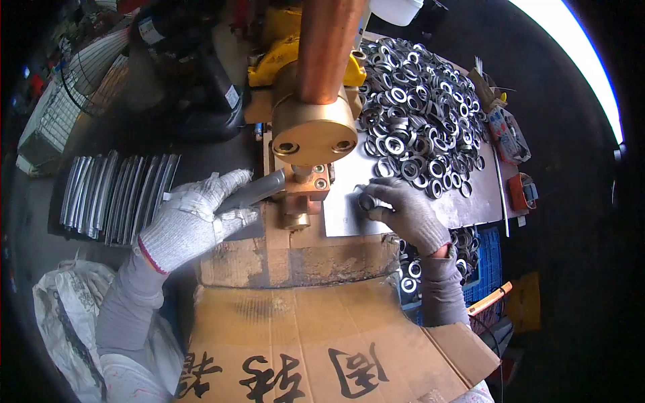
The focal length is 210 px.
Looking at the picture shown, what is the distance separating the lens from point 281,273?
40.4 centimetres

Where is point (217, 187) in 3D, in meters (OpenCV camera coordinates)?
(-0.119, -0.014, 0.236)

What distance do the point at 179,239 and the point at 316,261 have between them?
0.288m

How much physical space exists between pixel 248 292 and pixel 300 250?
14.2 cm

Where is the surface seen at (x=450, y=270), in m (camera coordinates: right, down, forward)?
(0.246, 0.130, 0.293)

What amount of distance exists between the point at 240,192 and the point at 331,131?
0.209 metres

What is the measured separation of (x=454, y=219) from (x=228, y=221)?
0.583m

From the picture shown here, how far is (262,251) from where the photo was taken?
40.3 cm

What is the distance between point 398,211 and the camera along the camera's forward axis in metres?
0.340

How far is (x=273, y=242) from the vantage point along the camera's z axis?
411 mm

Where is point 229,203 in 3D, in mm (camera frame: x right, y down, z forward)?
(-117, 7, 271)

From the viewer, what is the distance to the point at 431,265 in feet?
1.010

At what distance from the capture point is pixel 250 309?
0.325 metres

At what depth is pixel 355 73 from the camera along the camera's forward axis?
133mm

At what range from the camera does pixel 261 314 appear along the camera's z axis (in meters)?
0.316

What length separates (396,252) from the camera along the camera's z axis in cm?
44.4
